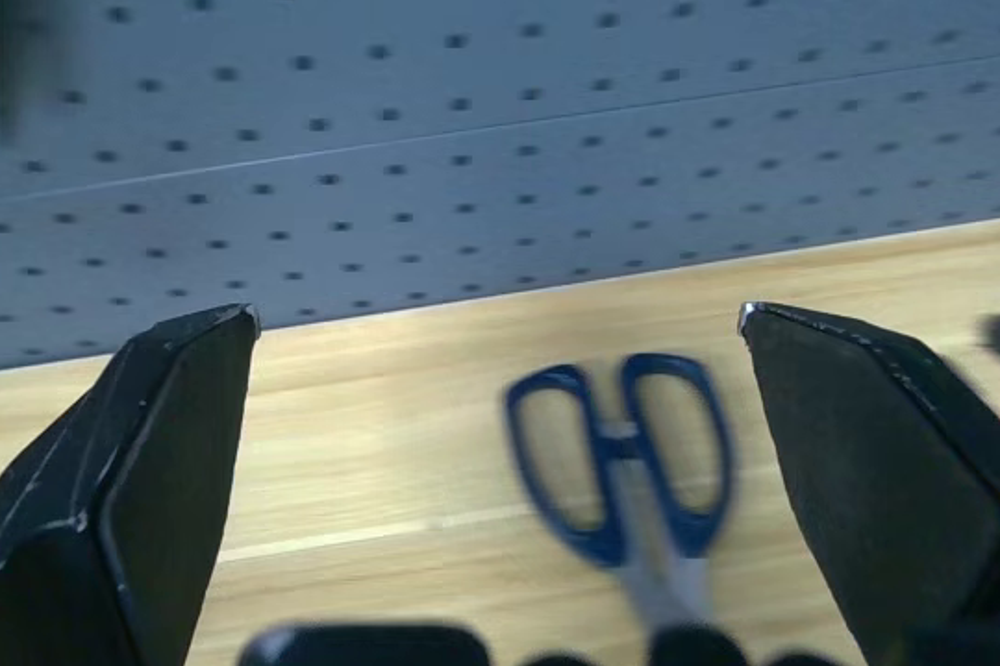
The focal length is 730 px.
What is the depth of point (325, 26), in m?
0.231
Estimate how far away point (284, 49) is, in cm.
23.4
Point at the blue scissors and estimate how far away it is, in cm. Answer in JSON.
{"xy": [667, 600], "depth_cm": 23.1}
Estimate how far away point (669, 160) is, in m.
0.301
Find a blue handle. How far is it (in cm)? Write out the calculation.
Position in the image: (691, 526)
Edge pixels: (651, 354), (717, 531)
Apparent size = sqrt((717 - 651)**2 + (531 - 354)**2) = 189 px
True size ~ 7.0 cm
Depth = focal length * true size / apparent size = 730 * 7.0 / 189 = 27.0 cm
